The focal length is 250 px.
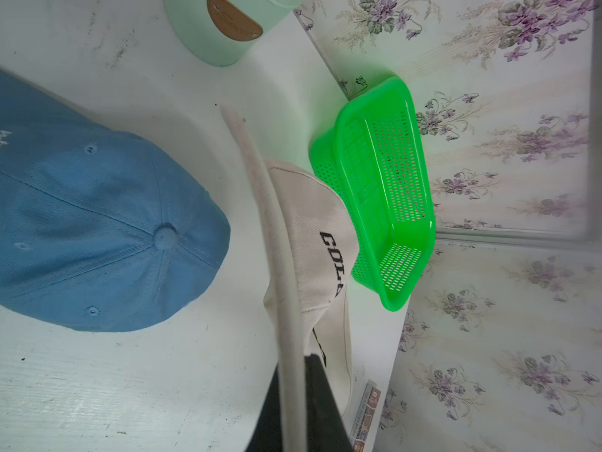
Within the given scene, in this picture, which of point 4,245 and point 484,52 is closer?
point 4,245

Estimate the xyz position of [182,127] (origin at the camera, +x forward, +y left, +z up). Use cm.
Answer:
(30.7, 14.4, 11.3)

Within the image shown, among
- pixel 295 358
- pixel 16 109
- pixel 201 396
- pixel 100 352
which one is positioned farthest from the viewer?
pixel 201 396

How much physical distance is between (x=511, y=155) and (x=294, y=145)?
1.548 ft

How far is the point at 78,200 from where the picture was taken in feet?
0.541

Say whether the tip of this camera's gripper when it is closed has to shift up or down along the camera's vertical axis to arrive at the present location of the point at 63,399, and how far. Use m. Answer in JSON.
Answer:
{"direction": "down", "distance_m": 0.107}

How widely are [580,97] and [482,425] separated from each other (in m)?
0.685

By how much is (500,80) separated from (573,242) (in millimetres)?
501

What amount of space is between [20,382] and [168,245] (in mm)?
191

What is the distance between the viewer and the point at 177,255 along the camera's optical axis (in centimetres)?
20.5

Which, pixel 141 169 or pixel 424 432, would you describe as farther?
pixel 424 432

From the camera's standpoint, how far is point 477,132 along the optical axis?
1.704ft

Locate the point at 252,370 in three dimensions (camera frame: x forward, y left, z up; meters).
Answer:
(0.391, 0.074, -0.207)

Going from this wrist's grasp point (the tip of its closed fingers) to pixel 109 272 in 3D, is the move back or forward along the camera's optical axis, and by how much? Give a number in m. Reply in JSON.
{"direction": "forward", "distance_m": 0.080}

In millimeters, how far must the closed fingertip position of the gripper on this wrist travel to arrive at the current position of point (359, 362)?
566

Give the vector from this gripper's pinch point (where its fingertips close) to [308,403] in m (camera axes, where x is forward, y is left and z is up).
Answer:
(-0.024, -0.002, 0.003)

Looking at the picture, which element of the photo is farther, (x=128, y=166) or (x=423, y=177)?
(x=423, y=177)

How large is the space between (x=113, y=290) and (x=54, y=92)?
190 millimetres

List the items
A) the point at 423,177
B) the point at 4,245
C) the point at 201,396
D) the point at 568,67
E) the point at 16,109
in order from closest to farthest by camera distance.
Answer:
1. the point at 4,245
2. the point at 16,109
3. the point at 201,396
4. the point at 568,67
5. the point at 423,177

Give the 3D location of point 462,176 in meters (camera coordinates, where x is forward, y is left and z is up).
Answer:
(0.635, -0.407, 0.118)

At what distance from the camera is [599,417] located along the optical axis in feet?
1.723

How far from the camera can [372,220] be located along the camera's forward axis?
1.947ft

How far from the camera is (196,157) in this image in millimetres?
321

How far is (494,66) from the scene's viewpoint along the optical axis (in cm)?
41.0

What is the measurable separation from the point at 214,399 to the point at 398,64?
23.35 inches

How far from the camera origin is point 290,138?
16.54 inches

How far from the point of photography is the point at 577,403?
1.805ft
